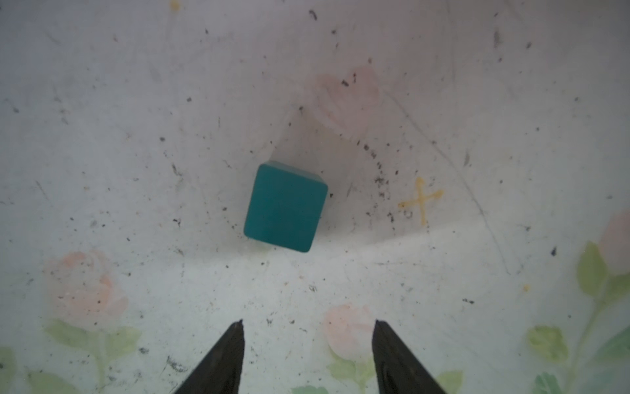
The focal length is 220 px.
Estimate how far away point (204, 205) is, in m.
0.120
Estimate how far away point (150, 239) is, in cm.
12.2
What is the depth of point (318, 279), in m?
0.134
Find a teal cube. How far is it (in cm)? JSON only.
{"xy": [284, 206], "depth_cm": 9.4}
